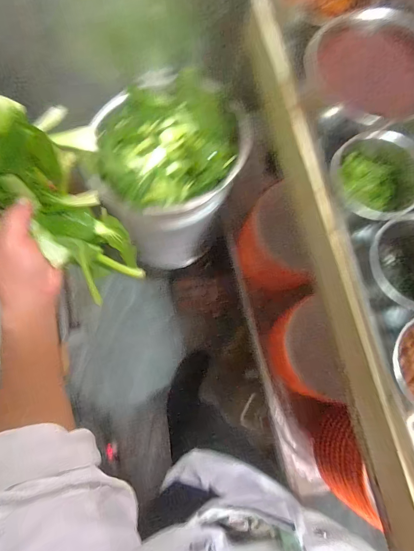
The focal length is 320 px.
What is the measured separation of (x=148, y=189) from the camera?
0.61m

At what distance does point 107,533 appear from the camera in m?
0.22

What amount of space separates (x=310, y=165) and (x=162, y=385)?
101.1 centimetres

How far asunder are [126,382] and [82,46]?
1.03 m

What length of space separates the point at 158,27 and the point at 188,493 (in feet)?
2.65

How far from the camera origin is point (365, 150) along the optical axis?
46.9 centimetres

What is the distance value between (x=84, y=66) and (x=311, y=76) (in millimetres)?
463

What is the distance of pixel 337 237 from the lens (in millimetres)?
431

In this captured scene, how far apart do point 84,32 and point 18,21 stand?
114 millimetres

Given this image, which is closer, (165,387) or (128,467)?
(128,467)

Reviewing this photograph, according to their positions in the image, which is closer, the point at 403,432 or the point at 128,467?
the point at 403,432

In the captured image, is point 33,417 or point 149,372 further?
point 149,372

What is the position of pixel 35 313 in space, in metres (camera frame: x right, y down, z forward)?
(-0.164, 0.036, 0.288)

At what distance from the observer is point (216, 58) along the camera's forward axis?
0.66 metres

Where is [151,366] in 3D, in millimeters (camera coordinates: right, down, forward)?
(-226, 359, 1234)

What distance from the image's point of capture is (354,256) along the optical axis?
1.386 ft

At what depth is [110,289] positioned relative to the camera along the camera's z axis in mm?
1228

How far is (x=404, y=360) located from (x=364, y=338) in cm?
4.7

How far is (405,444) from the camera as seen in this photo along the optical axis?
373mm

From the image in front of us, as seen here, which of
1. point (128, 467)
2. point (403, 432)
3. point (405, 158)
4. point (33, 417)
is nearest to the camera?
point (33, 417)

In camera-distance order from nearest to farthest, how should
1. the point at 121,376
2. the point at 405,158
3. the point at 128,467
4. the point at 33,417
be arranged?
the point at 33,417 → the point at 405,158 → the point at 128,467 → the point at 121,376

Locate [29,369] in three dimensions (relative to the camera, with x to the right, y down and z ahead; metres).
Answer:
(-0.170, 0.090, 0.288)

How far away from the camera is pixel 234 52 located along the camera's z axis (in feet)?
2.10
